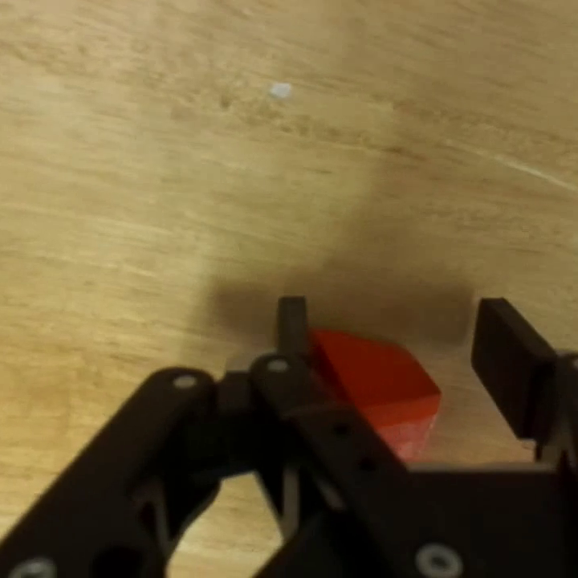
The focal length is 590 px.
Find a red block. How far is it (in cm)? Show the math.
Position in the image: (371, 370)
Edges: (330, 331), (430, 430)
Size in pixels = √((430 − 330)² + (430 − 331)²) = 141 px
Real size ≈ 3.9 cm
Distance from the camera = focal length × real size ÷ size in pixels = 590 × 3.9 ÷ 141 = 16.3 cm
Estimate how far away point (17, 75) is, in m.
0.146
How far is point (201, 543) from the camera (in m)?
0.211
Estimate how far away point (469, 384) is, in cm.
18.3
